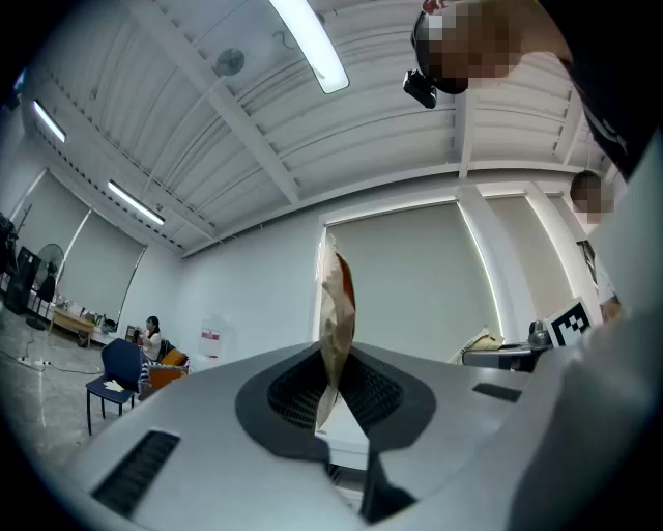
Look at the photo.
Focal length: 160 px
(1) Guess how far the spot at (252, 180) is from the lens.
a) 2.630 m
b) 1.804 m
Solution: b
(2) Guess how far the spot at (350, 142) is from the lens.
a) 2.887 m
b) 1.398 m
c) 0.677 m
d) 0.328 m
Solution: b
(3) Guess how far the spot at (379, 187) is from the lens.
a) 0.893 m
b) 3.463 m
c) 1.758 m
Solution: c
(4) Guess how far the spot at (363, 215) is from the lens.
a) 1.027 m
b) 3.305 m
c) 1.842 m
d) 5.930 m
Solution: c
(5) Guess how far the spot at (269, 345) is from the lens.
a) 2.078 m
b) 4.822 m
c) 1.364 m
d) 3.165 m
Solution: c
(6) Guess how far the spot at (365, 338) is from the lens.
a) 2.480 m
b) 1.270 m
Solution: b
